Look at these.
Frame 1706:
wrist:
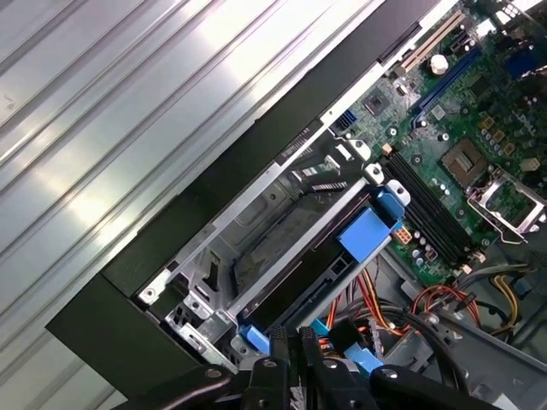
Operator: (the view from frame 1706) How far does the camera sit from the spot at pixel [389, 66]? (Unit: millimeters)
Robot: 179mm.
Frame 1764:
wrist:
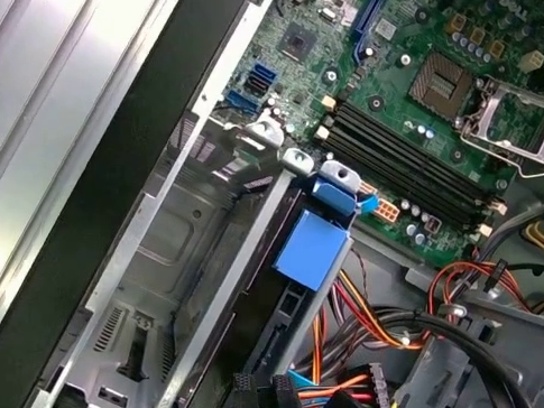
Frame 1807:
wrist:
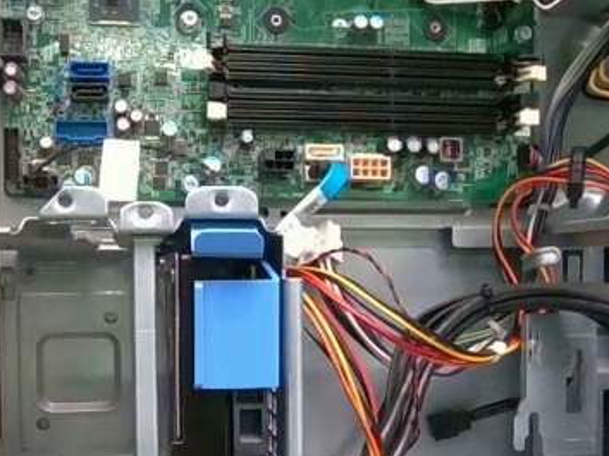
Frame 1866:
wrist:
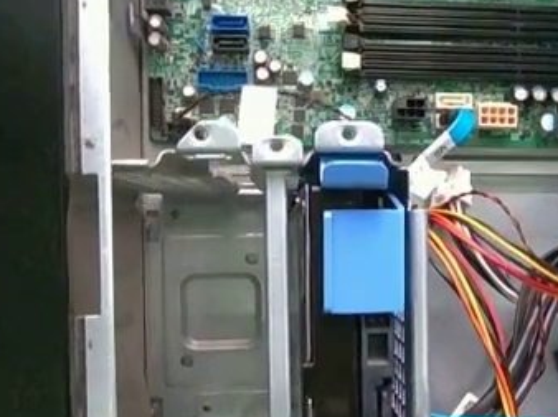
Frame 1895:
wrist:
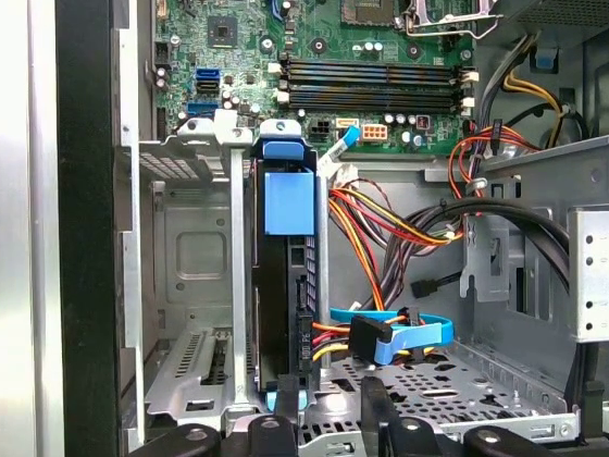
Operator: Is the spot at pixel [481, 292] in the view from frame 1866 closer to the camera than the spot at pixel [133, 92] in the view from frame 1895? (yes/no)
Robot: No.
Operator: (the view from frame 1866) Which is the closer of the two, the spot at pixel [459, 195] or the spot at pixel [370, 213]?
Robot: The spot at pixel [370, 213].
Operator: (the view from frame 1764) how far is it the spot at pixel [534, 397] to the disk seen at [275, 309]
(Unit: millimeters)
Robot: 170mm.
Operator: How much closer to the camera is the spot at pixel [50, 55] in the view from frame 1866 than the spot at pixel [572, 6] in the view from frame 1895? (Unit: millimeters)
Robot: 142mm.
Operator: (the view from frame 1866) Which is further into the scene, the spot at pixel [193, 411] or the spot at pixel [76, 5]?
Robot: The spot at pixel [193, 411].
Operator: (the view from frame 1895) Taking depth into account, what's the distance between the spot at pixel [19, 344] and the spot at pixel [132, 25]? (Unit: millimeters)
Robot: 266mm.
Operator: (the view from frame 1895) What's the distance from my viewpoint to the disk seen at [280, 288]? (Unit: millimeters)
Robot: 185mm.
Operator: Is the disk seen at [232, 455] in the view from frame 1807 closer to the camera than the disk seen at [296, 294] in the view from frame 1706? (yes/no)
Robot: Yes.
